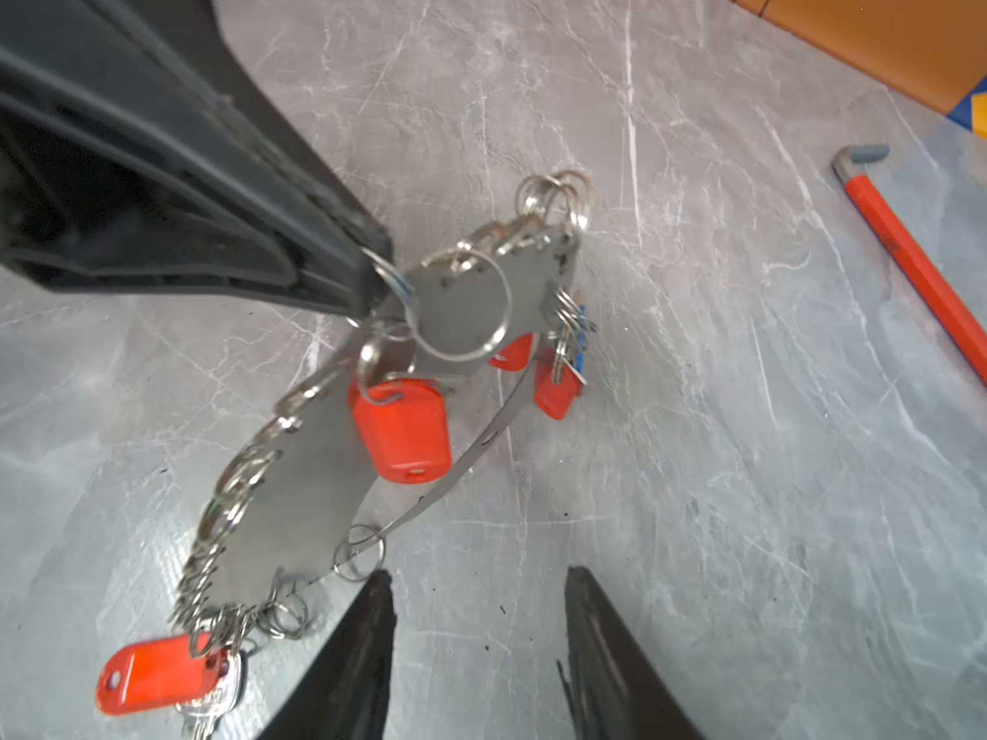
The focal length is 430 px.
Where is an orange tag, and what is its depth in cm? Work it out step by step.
Location: (150, 677)
Edge pixels: (97, 685), (224, 661)
Size in pixels = sqrt((224 - 97)^2 + (685 - 661)^2) = 129 px
Actual size: about 5.0 cm
Depth = focal length * actual size / size in pixels = 430 * 5.0 / 129 = 16.7 cm
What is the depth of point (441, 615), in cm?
18.9
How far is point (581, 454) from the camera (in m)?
0.224
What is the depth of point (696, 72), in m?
0.391
